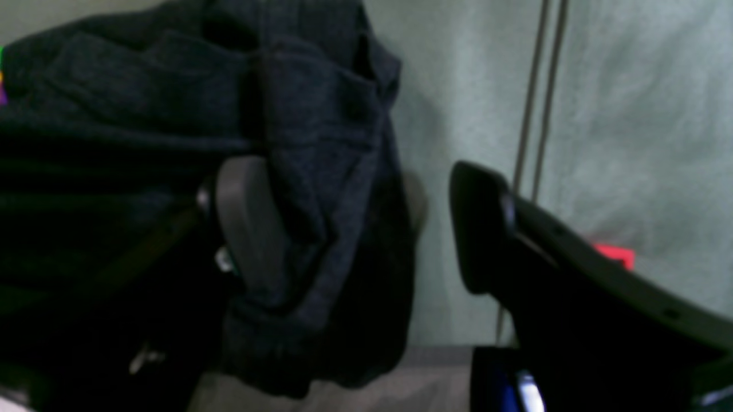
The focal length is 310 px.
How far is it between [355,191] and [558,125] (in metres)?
0.09

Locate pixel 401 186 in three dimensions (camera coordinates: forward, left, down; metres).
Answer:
(0.129, -0.014, -0.008)

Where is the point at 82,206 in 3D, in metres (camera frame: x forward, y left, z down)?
(0.104, 0.095, 0.000)

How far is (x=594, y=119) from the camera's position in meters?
0.13

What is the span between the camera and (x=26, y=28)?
0.13 meters

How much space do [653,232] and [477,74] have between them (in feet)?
0.34

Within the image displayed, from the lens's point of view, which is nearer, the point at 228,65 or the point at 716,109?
the point at 228,65

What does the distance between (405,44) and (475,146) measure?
50 millimetres

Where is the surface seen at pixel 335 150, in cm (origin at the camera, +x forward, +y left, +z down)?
(10.0, 1.0, -1.8)

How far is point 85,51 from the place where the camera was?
9.8 centimetres

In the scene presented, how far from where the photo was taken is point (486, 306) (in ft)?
0.45

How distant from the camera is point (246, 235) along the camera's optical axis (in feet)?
0.25

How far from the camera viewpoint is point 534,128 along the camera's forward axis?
0.13 m

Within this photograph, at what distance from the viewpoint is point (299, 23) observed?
96 mm

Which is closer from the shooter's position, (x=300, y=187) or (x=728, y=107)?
(x=300, y=187)

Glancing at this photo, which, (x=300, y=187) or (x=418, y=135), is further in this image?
(x=418, y=135)

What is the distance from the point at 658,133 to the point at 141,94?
198 millimetres

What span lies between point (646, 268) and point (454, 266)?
0.276 ft

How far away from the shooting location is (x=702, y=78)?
5.15 inches

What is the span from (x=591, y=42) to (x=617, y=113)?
0.03 meters

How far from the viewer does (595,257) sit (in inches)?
2.42
